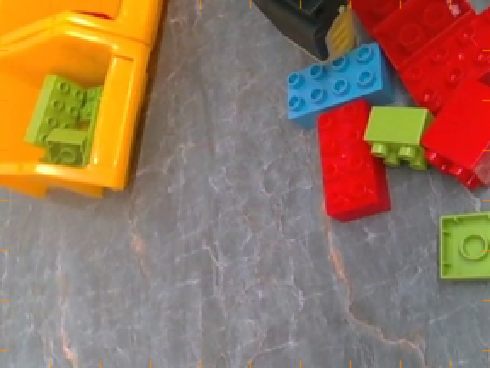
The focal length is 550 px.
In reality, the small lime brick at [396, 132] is 3.1 cm wide.
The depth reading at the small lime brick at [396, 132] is 28.1 cm.
